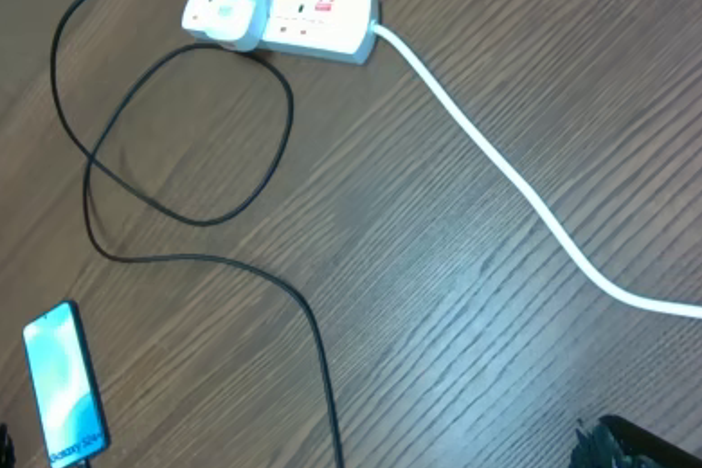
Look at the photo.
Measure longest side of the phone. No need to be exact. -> 16 cm
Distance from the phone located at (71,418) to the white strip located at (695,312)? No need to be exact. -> 54 cm
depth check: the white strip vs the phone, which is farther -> The phone
